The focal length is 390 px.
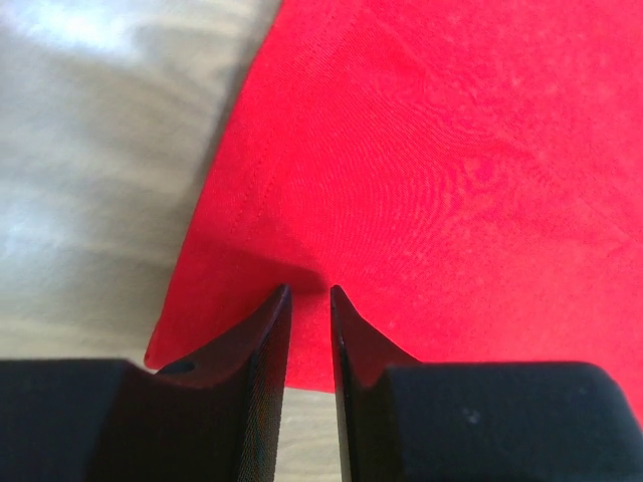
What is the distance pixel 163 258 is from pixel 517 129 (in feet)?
0.470

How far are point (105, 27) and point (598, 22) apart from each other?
0.174 metres

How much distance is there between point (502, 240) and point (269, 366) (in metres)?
0.125

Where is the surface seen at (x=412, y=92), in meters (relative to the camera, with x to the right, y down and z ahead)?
(0.031, -0.054, 0.138)

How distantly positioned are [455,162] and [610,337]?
0.159 metres

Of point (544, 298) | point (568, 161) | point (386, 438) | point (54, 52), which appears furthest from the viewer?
point (544, 298)

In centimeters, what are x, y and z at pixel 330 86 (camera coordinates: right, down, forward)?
(0.2, -5.2, 12.9)

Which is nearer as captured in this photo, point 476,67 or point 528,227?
point 476,67

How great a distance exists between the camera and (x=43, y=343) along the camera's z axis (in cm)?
12.7

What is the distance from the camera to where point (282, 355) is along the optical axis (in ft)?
0.397

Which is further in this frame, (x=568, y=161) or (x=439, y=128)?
(x=568, y=161)

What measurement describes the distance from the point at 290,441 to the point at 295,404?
0.022 m

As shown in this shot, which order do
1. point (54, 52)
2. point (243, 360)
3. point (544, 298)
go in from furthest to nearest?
point (544, 298) → point (54, 52) → point (243, 360)

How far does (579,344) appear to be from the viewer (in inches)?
8.56

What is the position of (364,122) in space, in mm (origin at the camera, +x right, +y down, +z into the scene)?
(14, -43, 136)

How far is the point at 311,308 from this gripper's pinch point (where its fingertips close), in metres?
0.010

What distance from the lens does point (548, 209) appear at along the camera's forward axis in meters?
0.175

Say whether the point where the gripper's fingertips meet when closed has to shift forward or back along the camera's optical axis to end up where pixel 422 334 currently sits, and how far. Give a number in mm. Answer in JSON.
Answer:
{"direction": "forward", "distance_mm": 30}

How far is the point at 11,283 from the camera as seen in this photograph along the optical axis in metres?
0.117

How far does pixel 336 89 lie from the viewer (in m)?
0.130

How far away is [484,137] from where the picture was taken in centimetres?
15.2

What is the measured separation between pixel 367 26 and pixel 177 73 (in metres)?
0.062

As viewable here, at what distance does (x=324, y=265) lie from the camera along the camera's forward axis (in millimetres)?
151

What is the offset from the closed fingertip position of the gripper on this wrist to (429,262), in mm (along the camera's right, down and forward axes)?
(51, -12, 17)

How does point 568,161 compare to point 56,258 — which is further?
point 568,161

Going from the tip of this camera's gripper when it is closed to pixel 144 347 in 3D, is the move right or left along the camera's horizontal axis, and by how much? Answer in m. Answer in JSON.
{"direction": "left", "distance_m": 0.058}

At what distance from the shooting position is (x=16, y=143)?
0.349ft
